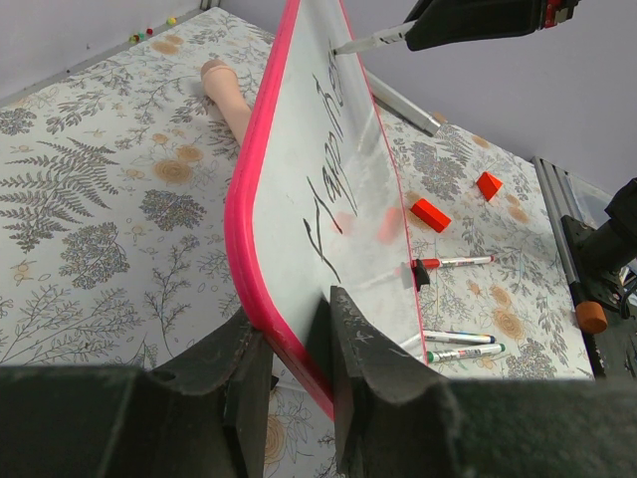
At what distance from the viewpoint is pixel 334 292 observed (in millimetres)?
135

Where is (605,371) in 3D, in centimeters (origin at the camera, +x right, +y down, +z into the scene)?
(33.2, 15.4, 49.8)

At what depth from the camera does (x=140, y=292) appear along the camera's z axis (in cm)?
34.4

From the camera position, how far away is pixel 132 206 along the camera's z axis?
1.324 feet

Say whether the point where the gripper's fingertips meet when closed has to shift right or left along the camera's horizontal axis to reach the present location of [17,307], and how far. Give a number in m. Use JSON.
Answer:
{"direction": "left", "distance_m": 0.210}

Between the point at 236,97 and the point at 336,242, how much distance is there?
43.0 cm

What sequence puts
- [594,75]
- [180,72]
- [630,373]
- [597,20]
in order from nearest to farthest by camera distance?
[630,373]
[180,72]
[597,20]
[594,75]

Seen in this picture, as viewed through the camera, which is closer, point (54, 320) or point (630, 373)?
point (54, 320)

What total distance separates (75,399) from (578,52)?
941mm

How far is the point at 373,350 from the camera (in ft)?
0.293

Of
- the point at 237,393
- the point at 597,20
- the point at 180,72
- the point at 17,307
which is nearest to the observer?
the point at 237,393

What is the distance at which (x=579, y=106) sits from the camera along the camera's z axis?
821mm

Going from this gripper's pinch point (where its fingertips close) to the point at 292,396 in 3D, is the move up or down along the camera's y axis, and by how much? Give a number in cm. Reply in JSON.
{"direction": "down", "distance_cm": 10.2}

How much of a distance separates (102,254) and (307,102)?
0.253 m

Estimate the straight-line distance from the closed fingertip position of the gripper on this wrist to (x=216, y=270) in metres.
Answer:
0.255

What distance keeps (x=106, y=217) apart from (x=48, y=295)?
0.094m

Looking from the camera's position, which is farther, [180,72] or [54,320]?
[180,72]

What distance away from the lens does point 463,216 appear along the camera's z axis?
0.623 meters

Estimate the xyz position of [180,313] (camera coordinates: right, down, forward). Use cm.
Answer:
(-11.3, 6.1, 34.5)

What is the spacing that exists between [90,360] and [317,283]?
231mm

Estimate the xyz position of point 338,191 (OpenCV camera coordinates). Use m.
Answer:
(0.010, -0.023, 0.208)

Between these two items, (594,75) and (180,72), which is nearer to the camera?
(180,72)

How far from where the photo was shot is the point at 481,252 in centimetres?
57.7

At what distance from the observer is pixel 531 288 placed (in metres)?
0.563

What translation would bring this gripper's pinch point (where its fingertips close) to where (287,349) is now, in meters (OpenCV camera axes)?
(-0.001, 0.008, -0.041)

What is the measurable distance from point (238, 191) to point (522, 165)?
0.855 meters

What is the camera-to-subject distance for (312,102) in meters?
0.202
